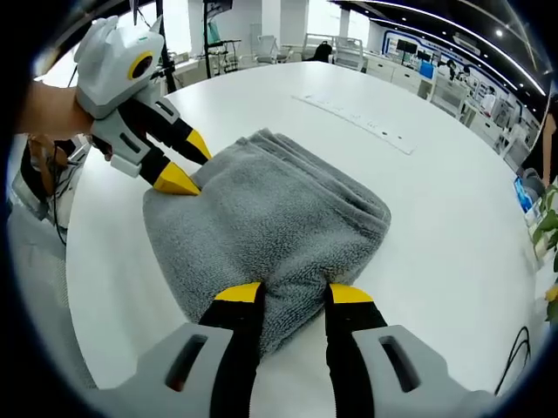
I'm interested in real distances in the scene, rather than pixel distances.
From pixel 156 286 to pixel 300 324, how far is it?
5.25 inches

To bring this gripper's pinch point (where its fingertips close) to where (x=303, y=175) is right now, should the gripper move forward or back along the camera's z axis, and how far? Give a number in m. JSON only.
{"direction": "forward", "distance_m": 0.040}

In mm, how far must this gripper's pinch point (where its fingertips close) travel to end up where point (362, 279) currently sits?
53

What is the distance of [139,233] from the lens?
0.16 m

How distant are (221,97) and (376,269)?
48.6 centimetres

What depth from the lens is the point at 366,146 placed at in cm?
25.7

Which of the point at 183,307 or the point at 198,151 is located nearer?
the point at 183,307

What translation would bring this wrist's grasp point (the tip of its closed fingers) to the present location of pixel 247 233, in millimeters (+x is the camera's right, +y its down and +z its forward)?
(-42, -33, 7)

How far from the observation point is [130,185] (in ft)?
0.68

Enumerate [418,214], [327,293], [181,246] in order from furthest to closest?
[418,214]
[181,246]
[327,293]

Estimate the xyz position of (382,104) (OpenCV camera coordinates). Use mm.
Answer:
(251, -265, 396)

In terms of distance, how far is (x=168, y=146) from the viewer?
6.78 inches

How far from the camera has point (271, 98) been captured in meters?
0.37

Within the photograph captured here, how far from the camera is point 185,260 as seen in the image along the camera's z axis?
120 millimetres

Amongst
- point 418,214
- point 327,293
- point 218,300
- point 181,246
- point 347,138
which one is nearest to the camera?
point 218,300

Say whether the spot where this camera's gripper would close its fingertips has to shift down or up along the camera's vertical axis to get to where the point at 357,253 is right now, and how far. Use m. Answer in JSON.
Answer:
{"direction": "up", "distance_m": 0.020}

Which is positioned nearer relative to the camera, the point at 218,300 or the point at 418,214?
the point at 218,300

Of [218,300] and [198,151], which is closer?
[218,300]

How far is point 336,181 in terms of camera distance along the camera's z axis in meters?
0.16

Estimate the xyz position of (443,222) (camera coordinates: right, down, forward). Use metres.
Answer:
(0.196, 0.024, 0.171)

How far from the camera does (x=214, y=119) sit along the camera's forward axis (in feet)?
1.02

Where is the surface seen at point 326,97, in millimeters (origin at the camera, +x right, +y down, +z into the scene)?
(92, -259, 389)

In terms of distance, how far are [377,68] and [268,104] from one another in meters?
2.49

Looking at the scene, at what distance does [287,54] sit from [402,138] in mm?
3489

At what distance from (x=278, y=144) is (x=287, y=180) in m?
0.05

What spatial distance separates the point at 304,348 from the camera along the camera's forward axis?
105 mm

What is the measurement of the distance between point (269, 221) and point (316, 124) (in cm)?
22.1
